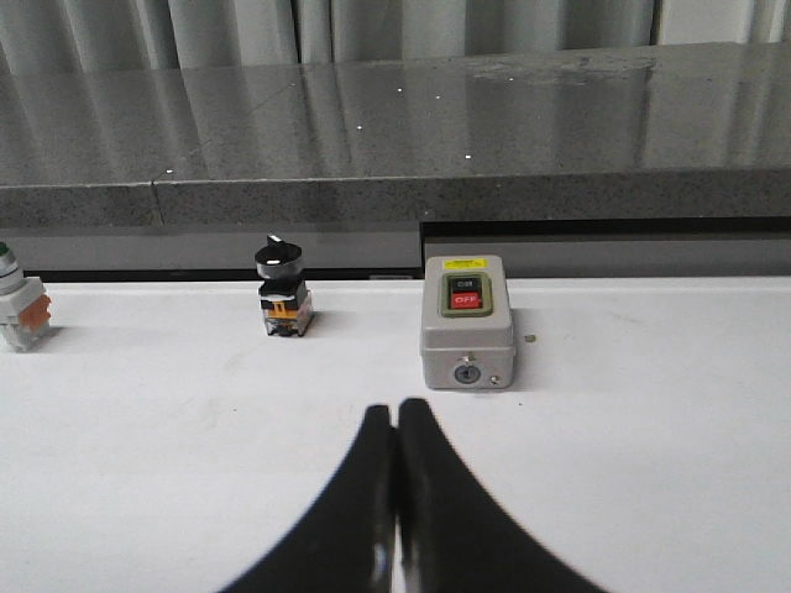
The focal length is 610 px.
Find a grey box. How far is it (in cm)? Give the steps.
Pixel: (467, 323)
Edge pixels: (422, 322), (513, 322)
Size in pixels = 513 − 422 = 91 px
Real size ≈ 5.6 cm
Distance from the camera = focal length × real size / size in pixels = 610 × 5.6 / 91 = 37.5 cm
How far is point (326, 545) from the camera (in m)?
0.07
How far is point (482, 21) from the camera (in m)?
1.05
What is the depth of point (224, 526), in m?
0.31
